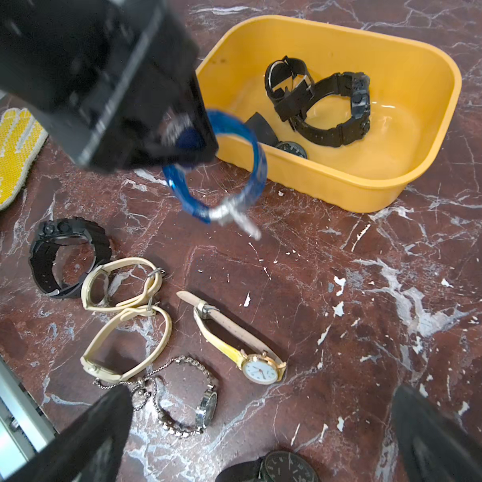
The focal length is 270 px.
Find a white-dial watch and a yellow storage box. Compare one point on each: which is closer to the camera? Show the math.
White-dial watch: at (261, 369), depth: about 21.8 cm
Yellow storage box: at (342, 197), depth: about 24.9 cm
Comparison: 21.8 < 24.9
Closer to the camera: white-dial watch
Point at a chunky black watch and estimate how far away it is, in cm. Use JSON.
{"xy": [338, 109], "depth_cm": 32.2}
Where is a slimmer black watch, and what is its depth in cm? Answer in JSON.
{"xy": [286, 80], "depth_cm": 33.9}
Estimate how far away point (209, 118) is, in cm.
19.1
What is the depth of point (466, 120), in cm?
29.8
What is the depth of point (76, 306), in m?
0.280
